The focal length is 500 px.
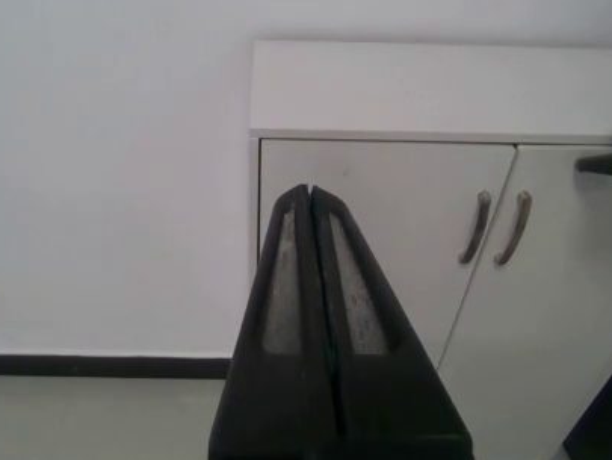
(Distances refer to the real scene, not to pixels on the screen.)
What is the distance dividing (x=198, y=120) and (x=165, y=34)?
119 mm

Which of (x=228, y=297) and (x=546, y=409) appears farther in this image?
(x=228, y=297)

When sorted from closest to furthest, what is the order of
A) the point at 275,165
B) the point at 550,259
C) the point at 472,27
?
the point at 275,165 → the point at 550,259 → the point at 472,27

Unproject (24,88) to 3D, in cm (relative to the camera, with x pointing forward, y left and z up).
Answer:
(61.7, 37.0, 18.6)

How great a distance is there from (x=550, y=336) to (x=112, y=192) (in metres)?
0.615

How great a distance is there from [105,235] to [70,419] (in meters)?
0.399

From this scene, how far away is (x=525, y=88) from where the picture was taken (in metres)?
0.514

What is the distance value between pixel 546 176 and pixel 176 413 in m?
0.775

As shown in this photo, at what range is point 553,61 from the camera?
23.56 inches

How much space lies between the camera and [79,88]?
62.3 cm

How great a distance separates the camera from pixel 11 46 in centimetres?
58.4

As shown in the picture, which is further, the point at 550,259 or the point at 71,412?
the point at 71,412

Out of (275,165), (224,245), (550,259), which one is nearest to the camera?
(275,165)

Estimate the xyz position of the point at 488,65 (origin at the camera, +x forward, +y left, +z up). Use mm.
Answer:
(566, -204, 184)

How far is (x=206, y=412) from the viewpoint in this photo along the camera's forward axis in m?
0.920

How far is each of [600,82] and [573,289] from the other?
223mm

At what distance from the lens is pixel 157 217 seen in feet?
2.472

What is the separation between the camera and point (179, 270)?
822mm

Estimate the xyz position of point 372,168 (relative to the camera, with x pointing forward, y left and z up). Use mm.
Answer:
(432, -56, 53)

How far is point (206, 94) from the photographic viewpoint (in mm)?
644

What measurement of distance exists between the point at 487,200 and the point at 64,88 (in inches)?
20.95

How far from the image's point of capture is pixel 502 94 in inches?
19.61
